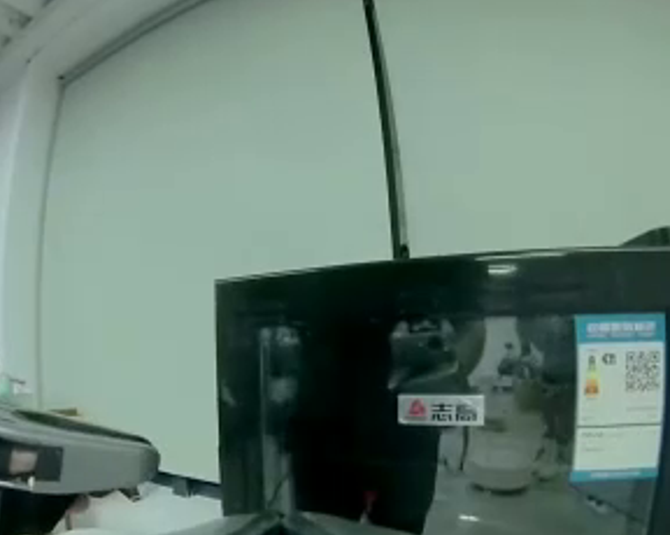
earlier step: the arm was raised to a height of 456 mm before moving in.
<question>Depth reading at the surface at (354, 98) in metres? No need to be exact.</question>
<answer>1.10 m.</answer>
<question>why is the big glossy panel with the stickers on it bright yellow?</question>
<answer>it isn't yellow, the glossy panel is black.</answer>
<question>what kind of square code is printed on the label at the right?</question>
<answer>a qr code</answer>
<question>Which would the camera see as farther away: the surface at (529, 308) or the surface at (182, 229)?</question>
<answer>The surface at (182, 229).</answer>
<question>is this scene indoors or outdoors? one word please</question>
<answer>indoors</answer>
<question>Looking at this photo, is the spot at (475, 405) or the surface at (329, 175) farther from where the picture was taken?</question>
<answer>The surface at (329, 175).</answer>
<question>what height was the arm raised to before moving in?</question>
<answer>it was raised to 456 mm.</answer>
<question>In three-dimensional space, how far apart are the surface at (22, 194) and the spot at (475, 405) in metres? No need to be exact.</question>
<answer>2.04 m.</answer>
